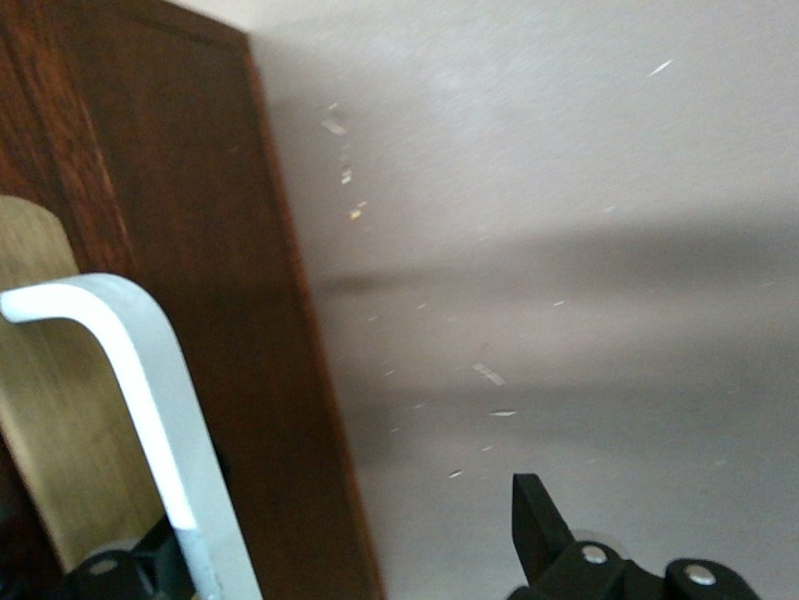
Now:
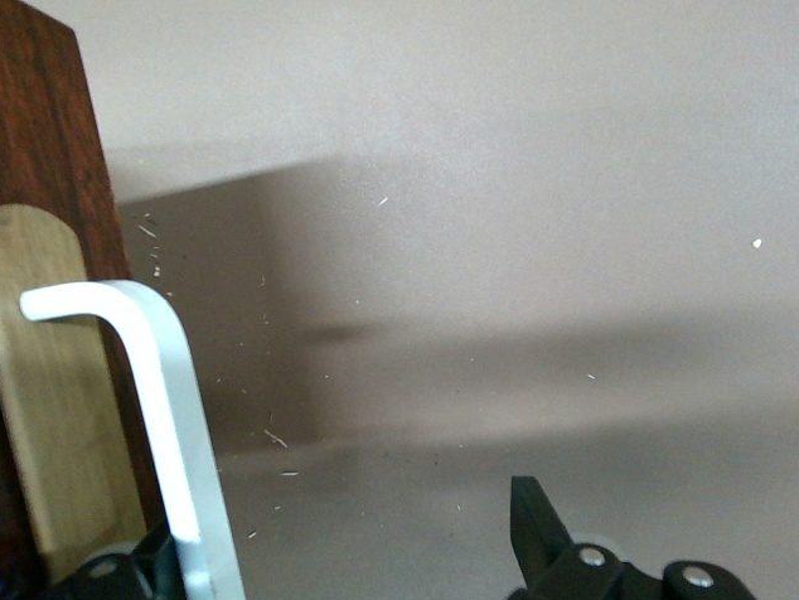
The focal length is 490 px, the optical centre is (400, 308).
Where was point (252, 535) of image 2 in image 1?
[456, 474]
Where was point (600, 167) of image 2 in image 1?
out of view
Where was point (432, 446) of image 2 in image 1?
[697, 390]
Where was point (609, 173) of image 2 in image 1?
out of view
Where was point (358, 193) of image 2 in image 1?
[629, 53]
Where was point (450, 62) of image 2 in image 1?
out of view
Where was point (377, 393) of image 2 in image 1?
[628, 324]
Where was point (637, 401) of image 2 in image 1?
out of view
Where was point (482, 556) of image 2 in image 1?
[747, 520]
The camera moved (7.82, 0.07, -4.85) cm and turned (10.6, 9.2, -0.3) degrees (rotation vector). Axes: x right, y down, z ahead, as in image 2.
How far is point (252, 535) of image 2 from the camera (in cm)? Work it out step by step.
In image 1: (456, 474)
Lens distortion: small
Corrected for the turn = (456, 474) rotated by (-10.6, -9.2, 0.3) degrees = (377, 582)
Parallax in x = 377 - 252 = 125 px
Pixels from centre = 377 - 400 = -23 px
Depth = (focal length × move right - pixels from centre × move ahead) / parallax = (490 × 7.82 - (-23) × (-4.85)) / 125 = (3831.8 - 111.55) / 125 = 3720.25 / 125 = 29.8 cm
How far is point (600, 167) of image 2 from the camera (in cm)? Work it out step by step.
In image 1: out of view, so can't triangulate
Depth ≈ 24.0 cm
